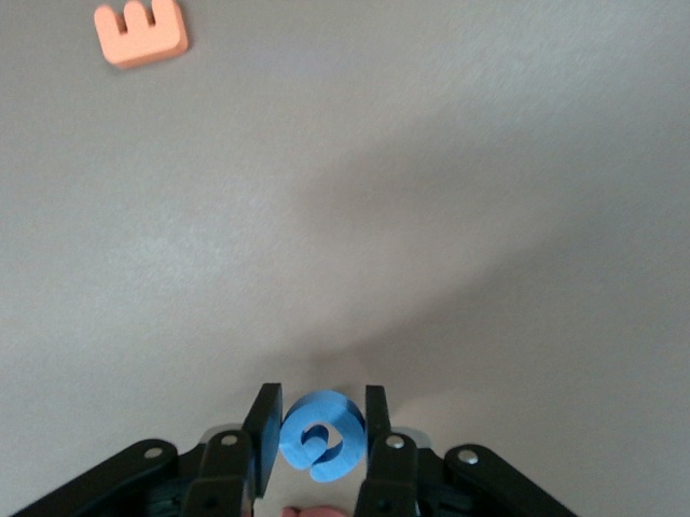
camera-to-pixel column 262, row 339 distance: 0.18 m.
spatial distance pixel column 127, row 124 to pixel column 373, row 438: 0.15 m.
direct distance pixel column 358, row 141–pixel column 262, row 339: 0.09 m.
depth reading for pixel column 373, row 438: 0.12 m.
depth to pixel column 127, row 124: 0.17 m.
